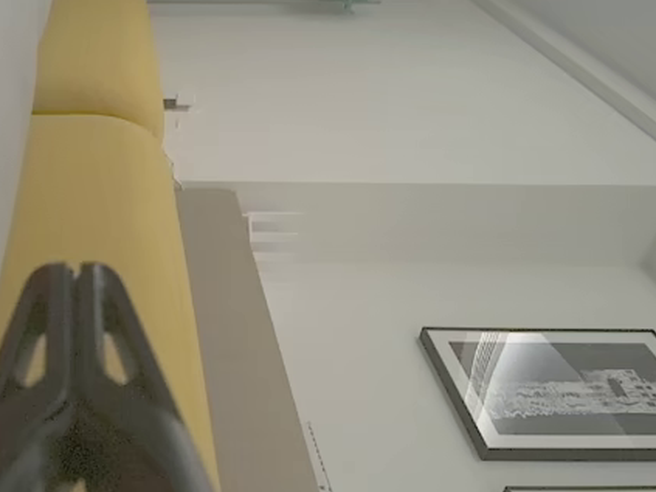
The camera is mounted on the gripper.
1. For this image, is the surface at (261,51) less than 1.6 m away from the camera?
Nope
2. Quick one: depth of the surface at (284,277) in metres? Use a full sentence.
Measured from the camera, the surface at (284,277) is 2.30 m away.
3. how far the surface at (655,370) from the surface at (33,218)
Report lengths in metres. Use a full sentence.
A string stretched from the surface at (655,370) to the surface at (33,218) would measure 1.64 m.
4. depth of the surface at (33,218)
Report lengths in metres. Use a full sentence.
Relative to the camera, the surface at (33,218) sits at a depth of 1.32 m.
